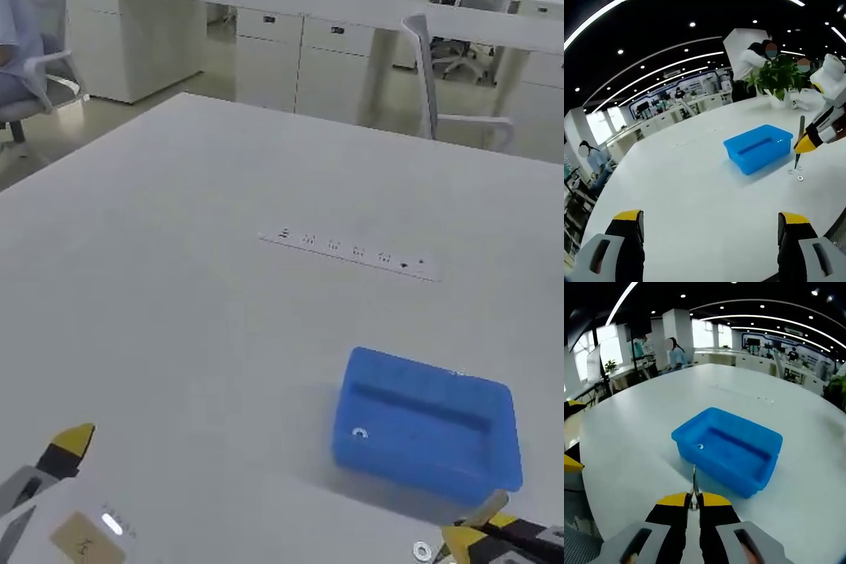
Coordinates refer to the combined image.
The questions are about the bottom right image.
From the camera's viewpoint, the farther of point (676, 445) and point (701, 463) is point (676, 445).
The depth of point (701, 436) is 268 mm.
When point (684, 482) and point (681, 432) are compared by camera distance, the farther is point (681, 432).
